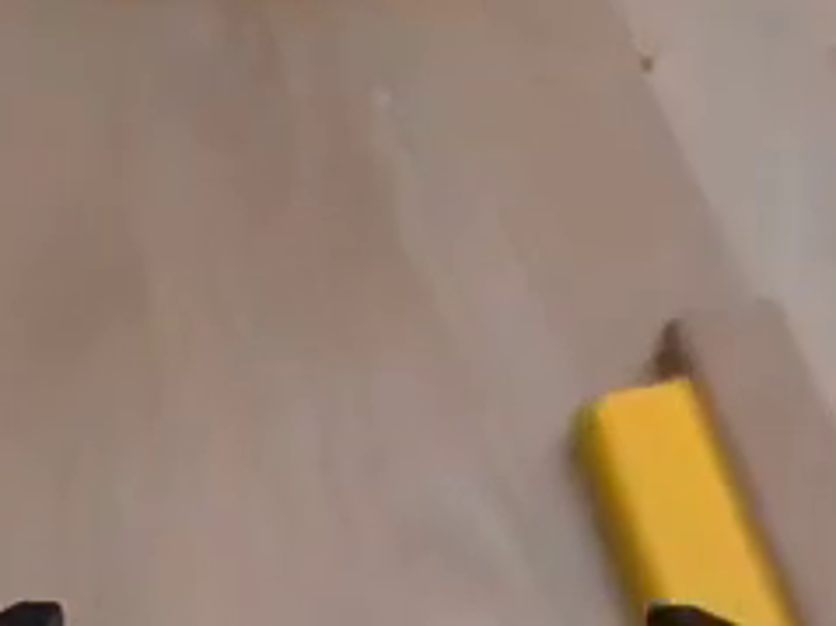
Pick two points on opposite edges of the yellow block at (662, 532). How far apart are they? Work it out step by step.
Actual size ≈ 3.0 cm
Opposite edges: (610, 553), (747, 498)
Size in the image = √((747 - 610)² + (553 - 498)²) = 148 px
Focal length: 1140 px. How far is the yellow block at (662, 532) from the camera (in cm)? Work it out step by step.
Distance from the camera = focal length × actual size / size in the image = 1140 × 3.0 / 148 = 23.1 cm
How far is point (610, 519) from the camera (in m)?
0.235
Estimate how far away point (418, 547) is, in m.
0.242
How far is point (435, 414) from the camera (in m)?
0.256
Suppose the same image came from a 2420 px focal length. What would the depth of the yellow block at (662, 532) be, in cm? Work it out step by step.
Distance from the camera = focal length × actual size / size in the image = 2420 × 3.0 / 148 = 49.1 cm
